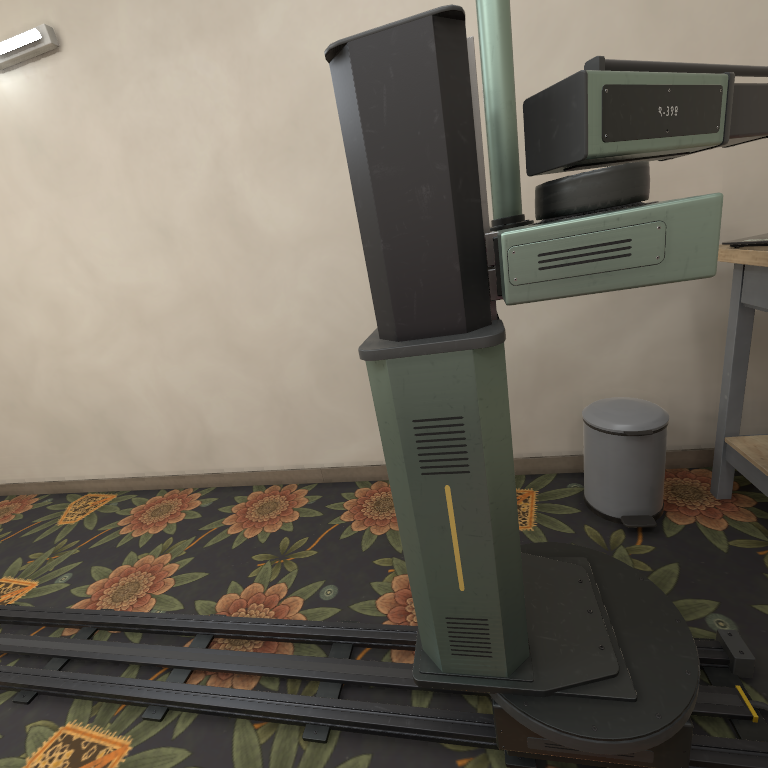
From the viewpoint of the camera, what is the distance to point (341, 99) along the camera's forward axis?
489 mm

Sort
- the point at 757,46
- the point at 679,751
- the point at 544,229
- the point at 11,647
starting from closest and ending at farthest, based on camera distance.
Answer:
the point at 544,229 < the point at 679,751 < the point at 757,46 < the point at 11,647

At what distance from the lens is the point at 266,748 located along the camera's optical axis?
905mm

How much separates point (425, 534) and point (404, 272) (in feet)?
1.332

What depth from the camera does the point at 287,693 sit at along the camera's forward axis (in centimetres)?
101.3

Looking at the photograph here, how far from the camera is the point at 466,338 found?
1.680ft

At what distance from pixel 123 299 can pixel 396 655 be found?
1806 millimetres

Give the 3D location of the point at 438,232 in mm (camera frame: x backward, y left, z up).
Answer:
(-498, -68, 190)

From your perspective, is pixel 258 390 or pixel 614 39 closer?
pixel 614 39

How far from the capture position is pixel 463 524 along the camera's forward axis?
0.615 m

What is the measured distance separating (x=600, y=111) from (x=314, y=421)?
5.125 feet

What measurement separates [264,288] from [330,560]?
3.610 feet

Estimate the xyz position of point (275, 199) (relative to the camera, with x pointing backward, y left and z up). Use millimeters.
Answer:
(-1518, 415, 705)

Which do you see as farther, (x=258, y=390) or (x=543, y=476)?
(x=258, y=390)

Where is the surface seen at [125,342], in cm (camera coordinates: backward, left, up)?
(-188.4, 122.7, 19.7)

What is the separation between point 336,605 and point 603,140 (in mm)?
1314

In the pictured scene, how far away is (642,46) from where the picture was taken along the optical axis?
3.811 feet

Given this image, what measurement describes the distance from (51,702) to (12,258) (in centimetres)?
182.7

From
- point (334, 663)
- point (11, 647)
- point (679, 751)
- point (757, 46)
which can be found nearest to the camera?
point (679, 751)

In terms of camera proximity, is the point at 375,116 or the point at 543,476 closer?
the point at 375,116

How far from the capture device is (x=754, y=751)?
2.388 feet

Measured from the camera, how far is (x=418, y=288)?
1.730ft

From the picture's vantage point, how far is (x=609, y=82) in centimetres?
46.9
